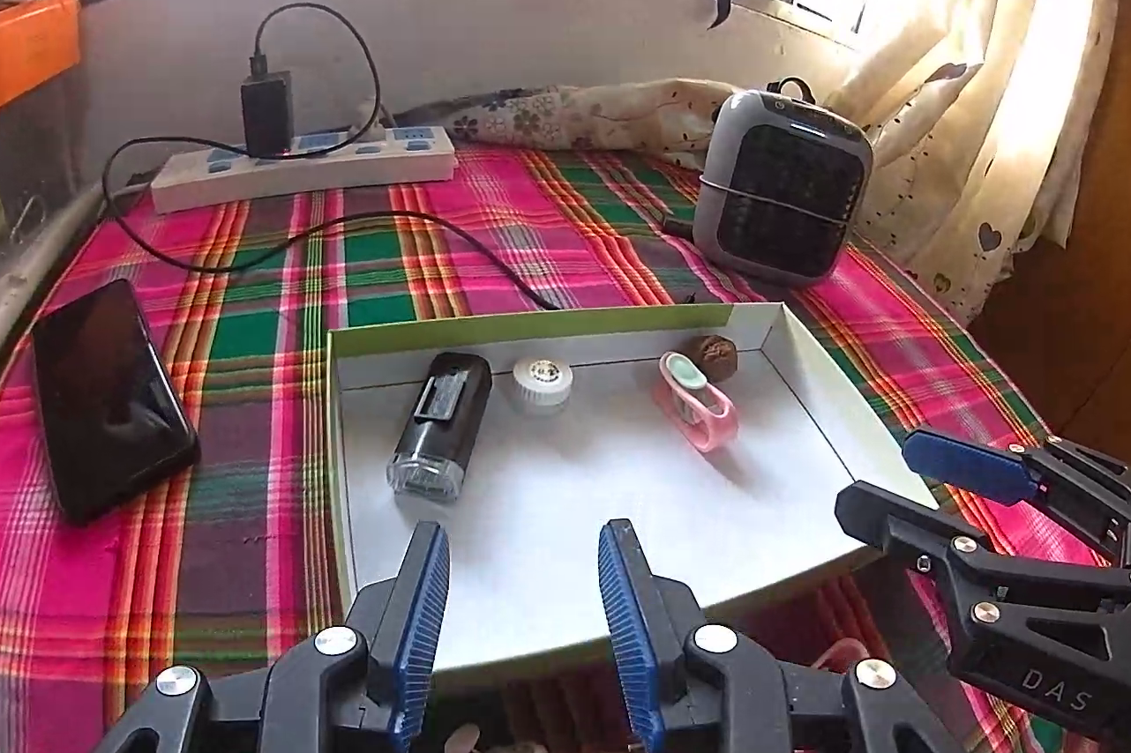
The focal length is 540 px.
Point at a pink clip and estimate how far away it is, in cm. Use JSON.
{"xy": [705, 414], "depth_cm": 23.0}
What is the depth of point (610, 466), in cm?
22.9
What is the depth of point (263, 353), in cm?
25.5
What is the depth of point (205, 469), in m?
0.20
